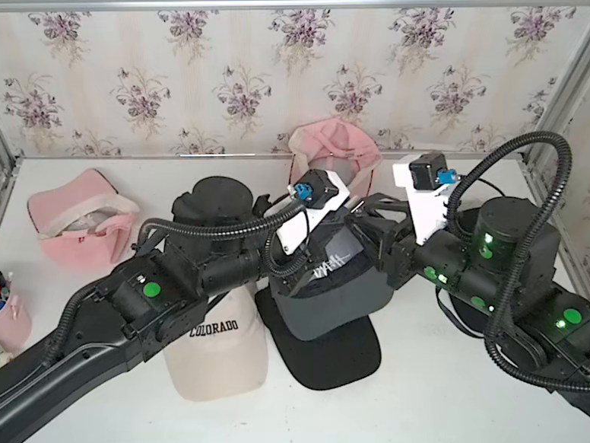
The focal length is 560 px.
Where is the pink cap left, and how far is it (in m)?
(86, 221), 1.105 m
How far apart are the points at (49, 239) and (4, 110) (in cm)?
32.9
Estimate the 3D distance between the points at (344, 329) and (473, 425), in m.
0.253
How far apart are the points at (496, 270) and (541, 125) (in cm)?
83.4
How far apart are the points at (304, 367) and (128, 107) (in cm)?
65.1
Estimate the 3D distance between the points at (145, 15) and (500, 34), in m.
0.679
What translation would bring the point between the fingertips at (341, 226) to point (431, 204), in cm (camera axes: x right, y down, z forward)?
8.0, -2.5, -8.3
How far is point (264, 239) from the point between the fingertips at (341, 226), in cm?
12.5
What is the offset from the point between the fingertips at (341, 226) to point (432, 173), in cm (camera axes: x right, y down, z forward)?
7.6, -5.5, -10.2
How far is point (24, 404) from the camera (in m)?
0.431
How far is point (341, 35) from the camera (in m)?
1.079
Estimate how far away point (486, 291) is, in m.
0.553
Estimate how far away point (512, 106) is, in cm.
119.5
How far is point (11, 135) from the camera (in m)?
1.226
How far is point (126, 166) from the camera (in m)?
1.238
